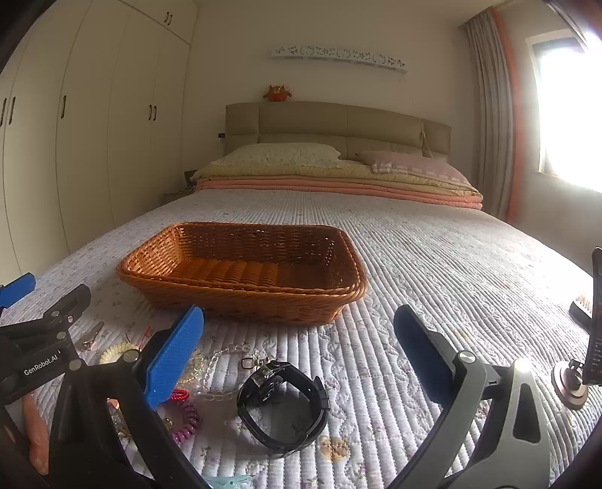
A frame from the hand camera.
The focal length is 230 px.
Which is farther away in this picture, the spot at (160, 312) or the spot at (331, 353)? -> the spot at (160, 312)
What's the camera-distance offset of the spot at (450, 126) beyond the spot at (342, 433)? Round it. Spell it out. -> one hundred thirty-seven centimetres
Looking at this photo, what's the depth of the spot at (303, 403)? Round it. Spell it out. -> fifteen centimetres
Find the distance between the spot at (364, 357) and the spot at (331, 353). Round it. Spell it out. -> three centimetres
